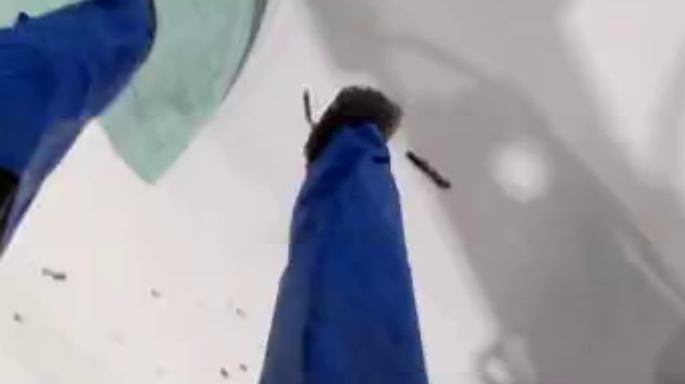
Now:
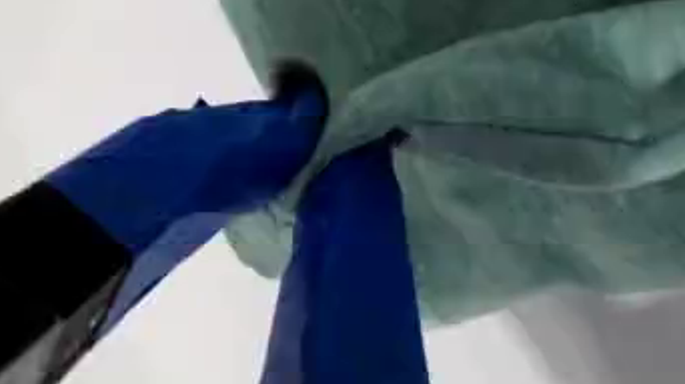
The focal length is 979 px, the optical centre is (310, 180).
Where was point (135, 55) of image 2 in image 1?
out of view
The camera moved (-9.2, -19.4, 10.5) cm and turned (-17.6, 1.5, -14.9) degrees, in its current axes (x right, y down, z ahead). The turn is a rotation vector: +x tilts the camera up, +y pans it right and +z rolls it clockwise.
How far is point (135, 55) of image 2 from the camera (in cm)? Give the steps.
Match in image 1: out of view, so can't triangulate
Depth by eye ~ 20.2 cm
